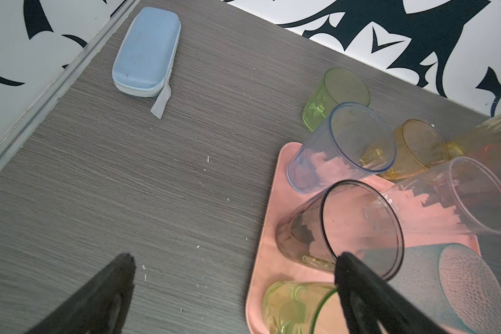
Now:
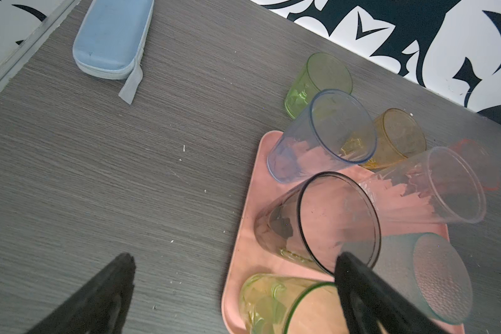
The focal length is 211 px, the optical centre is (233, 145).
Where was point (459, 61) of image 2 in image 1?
[481, 71]
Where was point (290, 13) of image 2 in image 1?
[305, 31]
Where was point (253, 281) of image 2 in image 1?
[276, 287]
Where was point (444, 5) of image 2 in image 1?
[462, 17]
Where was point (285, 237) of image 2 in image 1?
[307, 243]
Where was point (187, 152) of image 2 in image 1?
[211, 162]
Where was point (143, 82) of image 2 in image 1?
[171, 98]
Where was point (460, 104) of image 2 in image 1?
[486, 114]
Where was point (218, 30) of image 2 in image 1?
[238, 49]
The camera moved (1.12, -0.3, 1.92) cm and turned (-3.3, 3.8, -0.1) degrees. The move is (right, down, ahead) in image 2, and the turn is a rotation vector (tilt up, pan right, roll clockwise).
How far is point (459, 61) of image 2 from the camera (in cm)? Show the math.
Same point in image 1: (481, 71)
Lens distortion: small, but non-square pixels can throw off triangulation
Depth ≈ 52.3 cm
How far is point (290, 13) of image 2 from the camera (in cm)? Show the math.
Same point in image 1: (305, 31)
Lens distortion: small, but non-square pixels can throw off triangulation
Depth ≈ 52.3 cm
